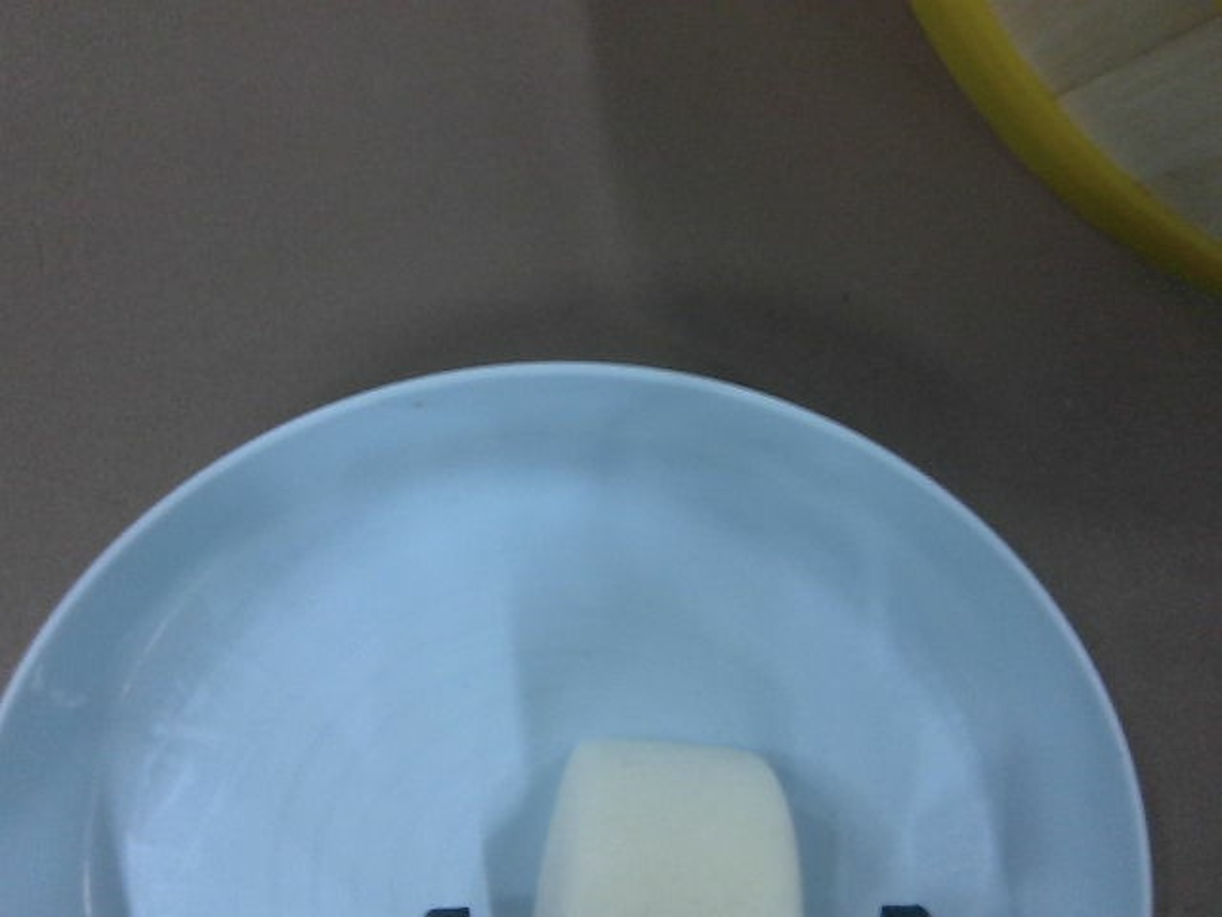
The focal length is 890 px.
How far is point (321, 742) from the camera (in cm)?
14.8
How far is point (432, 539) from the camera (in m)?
0.144
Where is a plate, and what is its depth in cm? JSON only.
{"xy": [312, 696], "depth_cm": 14.7}
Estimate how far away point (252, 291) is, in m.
0.142
